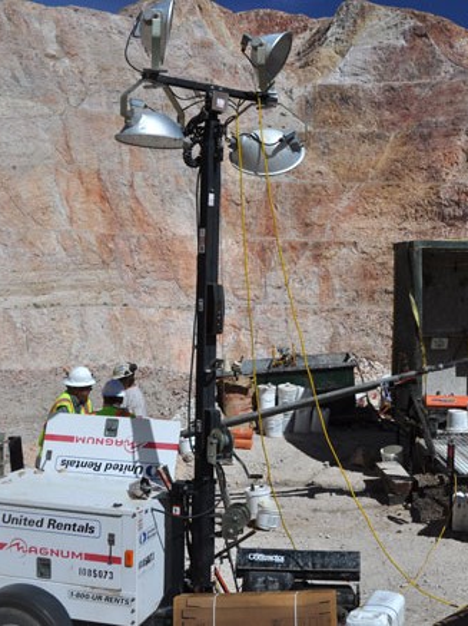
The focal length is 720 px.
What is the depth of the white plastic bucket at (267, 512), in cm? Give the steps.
Edge pixels: (267, 498), (267, 531)
Physical span ≈ 34.6 cm
Span in pixels = 531 − 498 = 33 px
Depth = focal length × physical span ÷ span in pixels = 720 × 34.6 ÷ 33 = 754.9 cm
